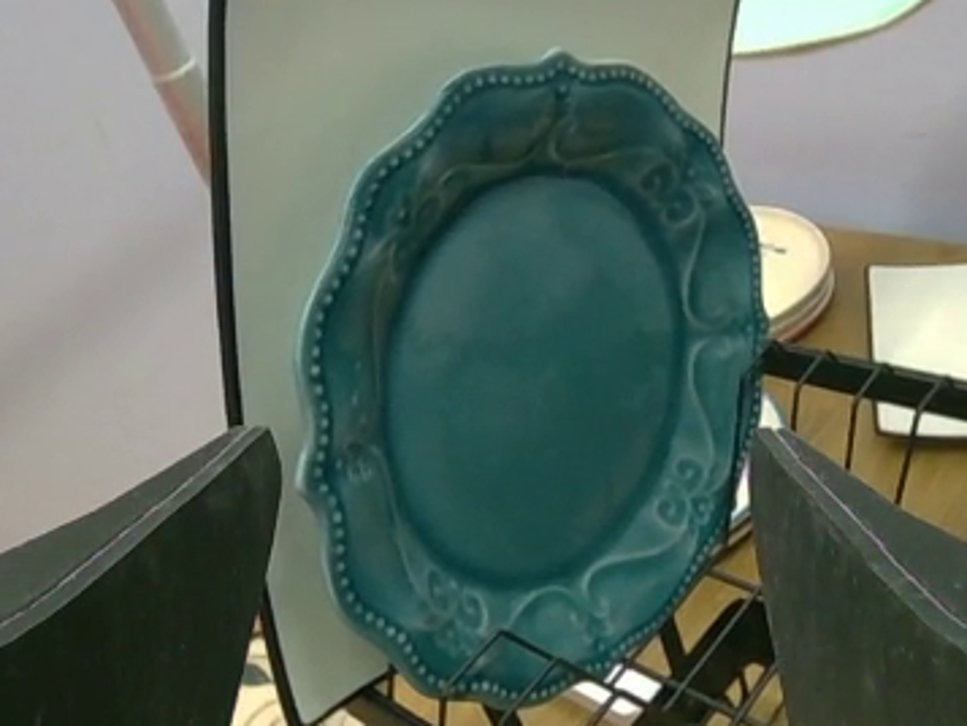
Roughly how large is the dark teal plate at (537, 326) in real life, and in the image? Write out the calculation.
Actual span ≈ 19.3 cm
Edge pixels: (494, 699), (565, 56)
Span in the image = √((565 − 494)² + (699 − 56)²) = 647 px
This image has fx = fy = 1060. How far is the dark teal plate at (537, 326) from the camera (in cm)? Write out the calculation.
Depth = focal length × actual span / span in the image = 1060 × 19.3 / 647 = 31.6 cm
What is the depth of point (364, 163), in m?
0.283
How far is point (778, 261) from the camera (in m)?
0.889
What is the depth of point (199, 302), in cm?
72.7
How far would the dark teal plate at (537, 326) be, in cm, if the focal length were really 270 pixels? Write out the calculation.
Depth = focal length × actual span / span in the image = 270 × 19.3 / 647 = 8.1 cm
